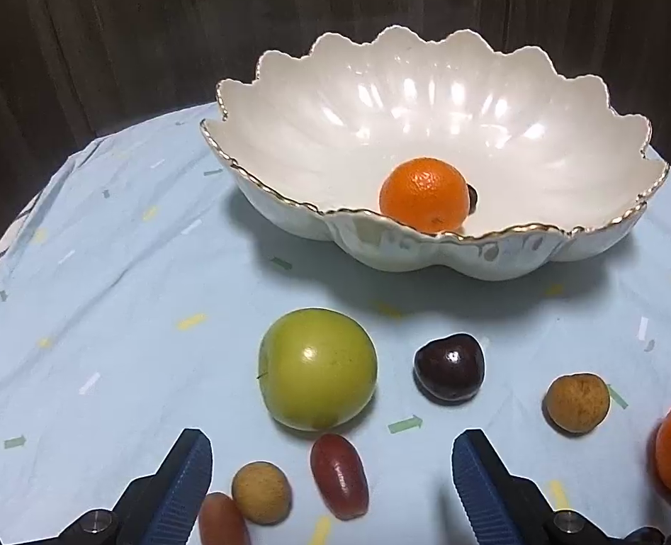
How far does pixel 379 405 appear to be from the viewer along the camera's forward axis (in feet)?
0.587

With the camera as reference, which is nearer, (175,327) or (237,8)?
(175,327)

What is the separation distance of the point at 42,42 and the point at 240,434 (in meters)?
0.581

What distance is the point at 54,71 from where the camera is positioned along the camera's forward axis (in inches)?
18.27

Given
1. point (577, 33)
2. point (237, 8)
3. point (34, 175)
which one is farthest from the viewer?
point (34, 175)

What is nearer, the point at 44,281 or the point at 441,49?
the point at 44,281

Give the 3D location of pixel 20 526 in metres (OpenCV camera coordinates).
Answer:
(-0.144, 0.110, 0.134)

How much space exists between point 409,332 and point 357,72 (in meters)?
0.243

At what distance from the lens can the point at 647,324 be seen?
194mm

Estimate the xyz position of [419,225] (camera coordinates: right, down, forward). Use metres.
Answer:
(0.042, -0.024, 0.217)

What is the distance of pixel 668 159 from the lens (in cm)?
63.8

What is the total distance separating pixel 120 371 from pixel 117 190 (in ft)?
0.582

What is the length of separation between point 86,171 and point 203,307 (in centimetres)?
22.8

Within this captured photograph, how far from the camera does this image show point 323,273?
235 millimetres

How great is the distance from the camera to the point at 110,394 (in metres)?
0.185

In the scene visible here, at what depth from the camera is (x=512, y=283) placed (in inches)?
8.77

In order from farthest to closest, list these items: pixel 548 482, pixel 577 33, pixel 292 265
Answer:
1. pixel 577 33
2. pixel 292 265
3. pixel 548 482

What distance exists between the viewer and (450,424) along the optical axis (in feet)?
0.558

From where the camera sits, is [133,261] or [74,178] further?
[74,178]

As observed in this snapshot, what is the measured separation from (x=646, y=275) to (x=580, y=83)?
0.163 metres

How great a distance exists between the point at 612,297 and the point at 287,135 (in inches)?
9.39

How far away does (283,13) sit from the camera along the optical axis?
1.567 ft

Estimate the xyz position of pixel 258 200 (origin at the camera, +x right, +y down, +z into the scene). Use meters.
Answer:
(-0.035, -0.033, 0.197)
